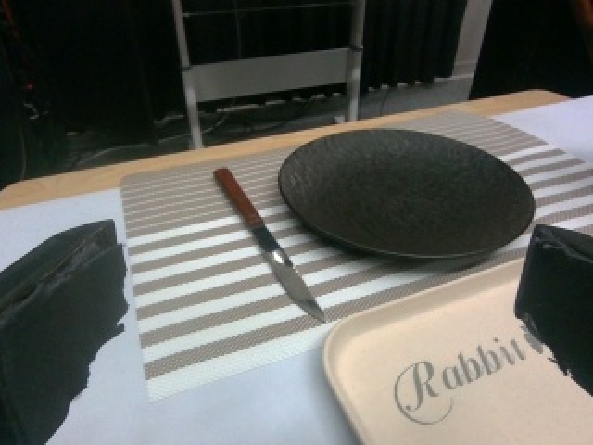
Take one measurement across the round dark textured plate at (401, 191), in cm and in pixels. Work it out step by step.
Physical size ≈ 20.3 cm
Edges: (278, 179), (534, 207)
Size in the image = sqrt((534 - 278)^2 + (207 - 179)^2) = 258 px
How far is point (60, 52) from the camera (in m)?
1.609
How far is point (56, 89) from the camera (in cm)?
174.2
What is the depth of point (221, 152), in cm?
49.1
